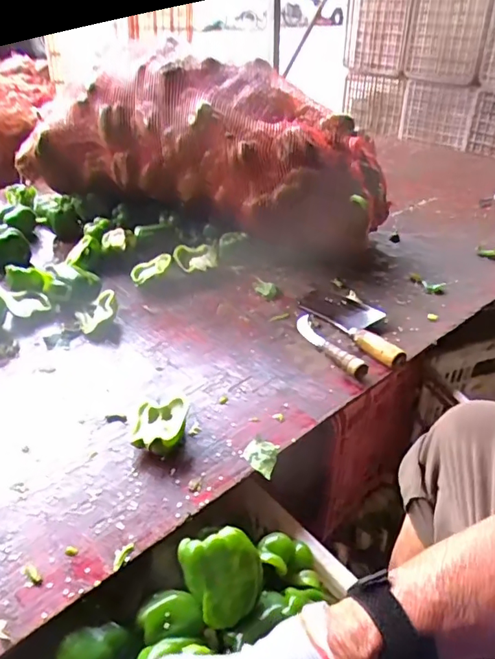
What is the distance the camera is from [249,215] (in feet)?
3.184

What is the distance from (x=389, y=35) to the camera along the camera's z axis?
6.765ft

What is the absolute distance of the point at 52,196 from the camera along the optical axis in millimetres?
1269

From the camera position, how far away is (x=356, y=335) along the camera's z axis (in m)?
0.779

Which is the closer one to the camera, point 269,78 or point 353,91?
point 269,78

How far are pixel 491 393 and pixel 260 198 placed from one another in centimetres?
56.8

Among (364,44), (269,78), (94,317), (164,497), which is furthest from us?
(364,44)

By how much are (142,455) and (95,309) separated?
325mm

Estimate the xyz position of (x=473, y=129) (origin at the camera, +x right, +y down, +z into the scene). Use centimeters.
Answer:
(82.8, -73.1, 186.0)

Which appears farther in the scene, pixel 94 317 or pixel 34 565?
pixel 94 317

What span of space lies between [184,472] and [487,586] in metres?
0.356

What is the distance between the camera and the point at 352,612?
12.01 inches

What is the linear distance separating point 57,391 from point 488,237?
89.8 cm

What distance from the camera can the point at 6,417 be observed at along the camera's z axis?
2.192 ft

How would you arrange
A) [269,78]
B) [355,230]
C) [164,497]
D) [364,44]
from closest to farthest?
[164,497], [355,230], [269,78], [364,44]

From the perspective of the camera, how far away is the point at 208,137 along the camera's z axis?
3.089ft

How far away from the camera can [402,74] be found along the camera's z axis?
2161 millimetres

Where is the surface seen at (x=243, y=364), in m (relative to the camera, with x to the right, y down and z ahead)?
(-0.005, 0.052, 0.755)

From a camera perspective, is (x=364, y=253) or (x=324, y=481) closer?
(x=324, y=481)

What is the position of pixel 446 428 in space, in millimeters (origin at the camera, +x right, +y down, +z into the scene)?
(211, 105, 539)

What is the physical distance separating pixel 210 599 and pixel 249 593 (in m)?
0.037

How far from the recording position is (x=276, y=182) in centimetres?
92.4

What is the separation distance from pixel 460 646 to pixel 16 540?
1.381 feet
